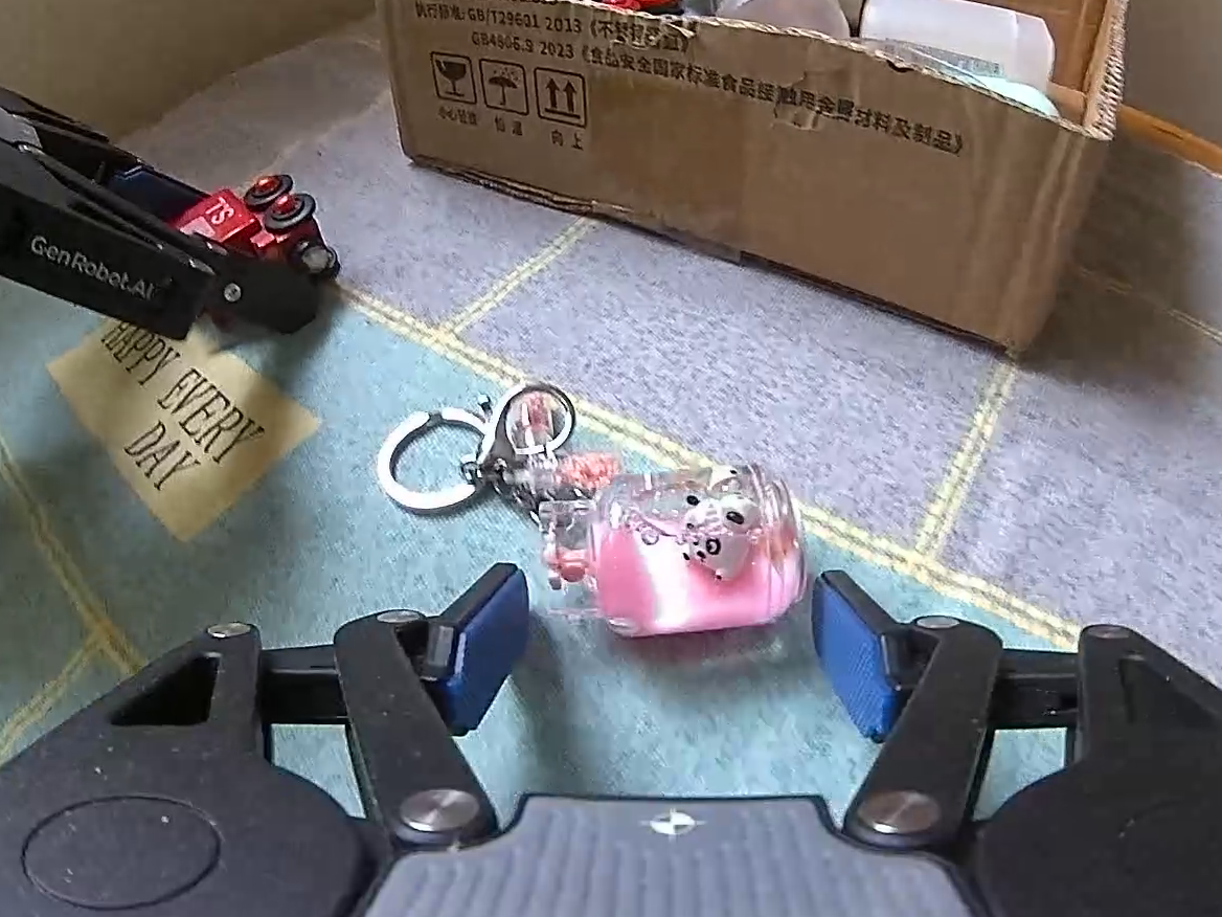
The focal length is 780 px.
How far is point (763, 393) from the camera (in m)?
0.21
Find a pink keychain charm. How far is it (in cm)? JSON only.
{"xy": [695, 548], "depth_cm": 12.8}
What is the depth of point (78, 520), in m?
0.17
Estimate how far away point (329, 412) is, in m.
0.20
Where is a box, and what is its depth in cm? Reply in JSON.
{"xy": [816, 156], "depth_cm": 20.6}
